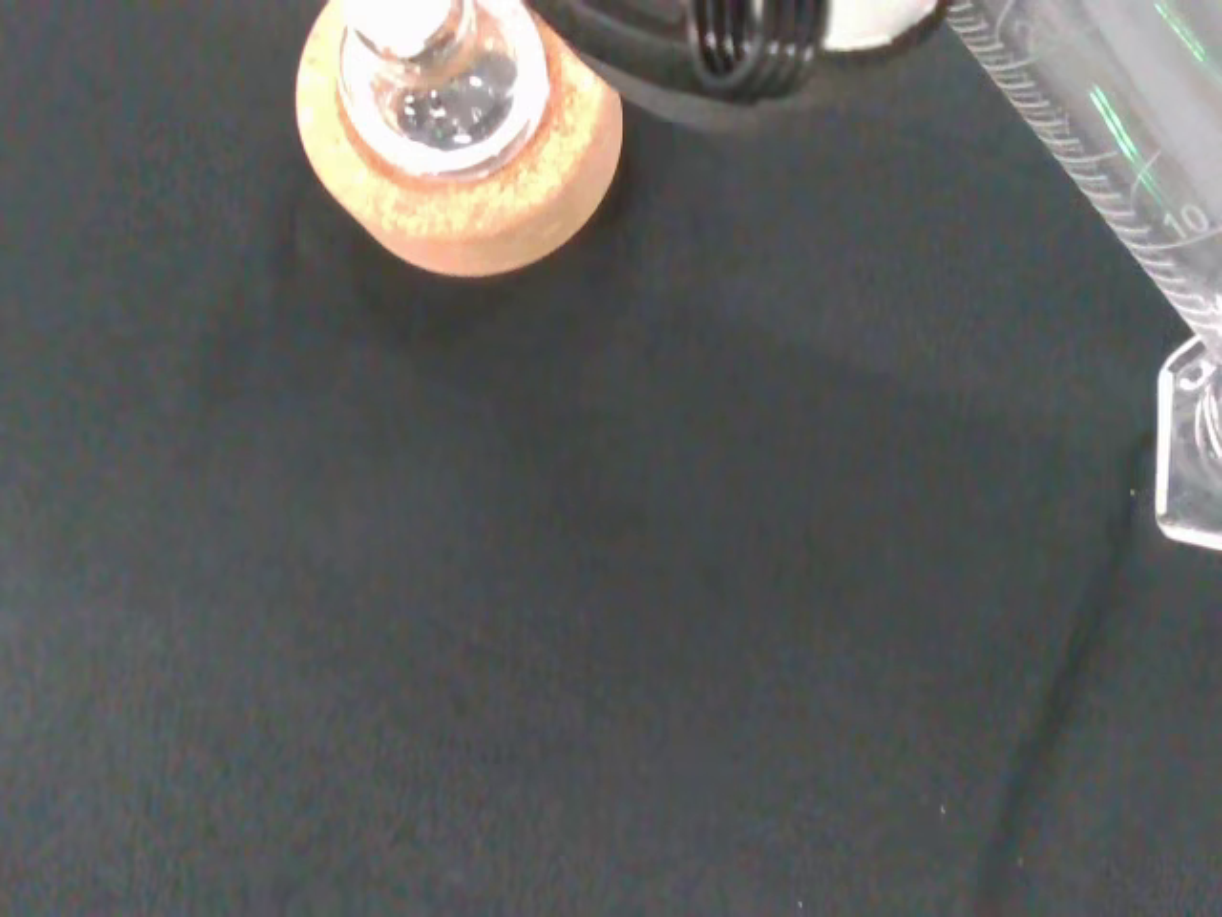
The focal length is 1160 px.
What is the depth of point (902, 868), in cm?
27.7
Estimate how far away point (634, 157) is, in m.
0.313
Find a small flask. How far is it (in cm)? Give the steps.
Location: (461, 132)
Opposite edges: (302, 138), (621, 138)
Size in the image = 621 - 302 = 319 px
Real size ≈ 8.0 cm
Distance from the camera = focal length × real size / size in the image = 1160 × 8.0 / 319 = 29.1 cm
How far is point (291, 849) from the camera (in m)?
0.295
